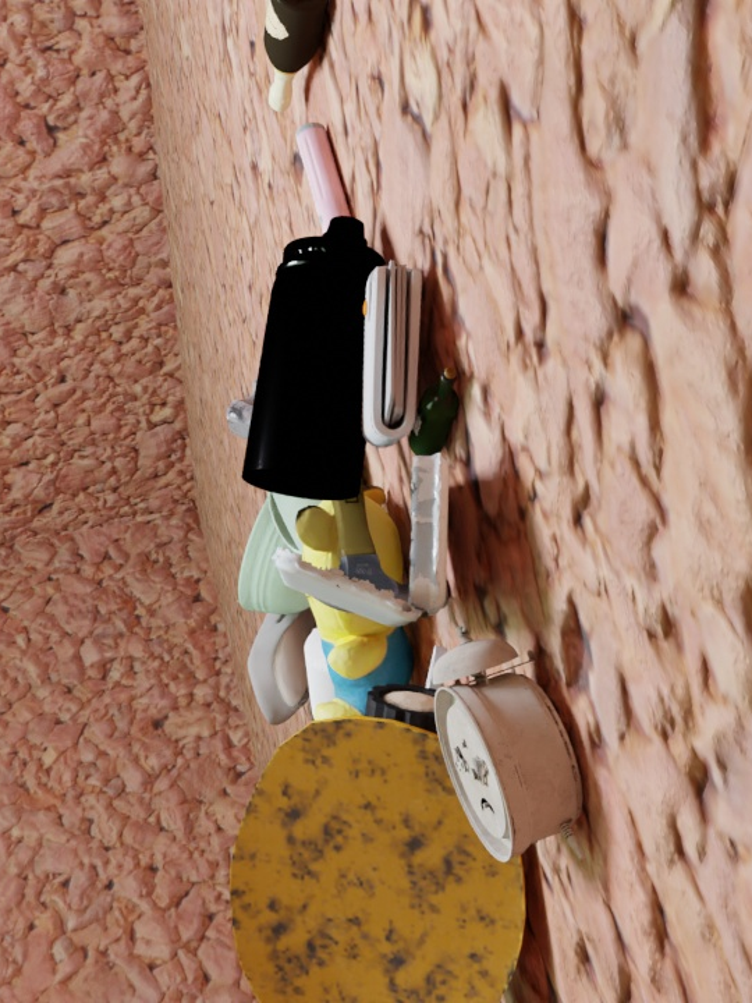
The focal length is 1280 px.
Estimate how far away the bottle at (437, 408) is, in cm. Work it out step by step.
Opposite edges: (451, 372), (422, 456)
Real span across the line of sight ≈ 5.8 cm
Span in pixels = sqrt((451 - 422)^2 + (456 - 372)^2) = 89 px
Distance = focal length * real span / span in pixels = 1280 * 5.8 / 89 = 83.4 cm
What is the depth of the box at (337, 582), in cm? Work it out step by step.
Opposite edges: (274, 554), (448, 553)
Real span across the line of sight ≈ 11.1 cm
Span in pixels = sqrt((448 - 274)^2 + (554 - 553)^2) = 174 px
Distance = focal length * real span / span in pixels = 1280 * 11.1 / 174 = 81.7 cm
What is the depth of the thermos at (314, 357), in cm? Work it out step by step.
Opposite edges: (337, 217), (307, 499)
Real span across the line of sight ≈ 20.8 cm
Span in pixels = sqrt((337 - 307)^2 + (499 - 217)^2) = 284 px
Distance = focal length * real span / span in pixels = 1280 * 20.8 / 284 = 93.7 cm
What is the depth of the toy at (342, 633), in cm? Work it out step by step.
Opposite edges: (329, 502), (348, 708)
Real span across the line of sight ≈ 17.2 cm
Span in pixels = sqrt((348 - 329)^2 + (708 - 502)^2) = 207 px
Distance = focal length * real span / span in pixels = 1280 * 17.2 / 207 = 106.4 cm
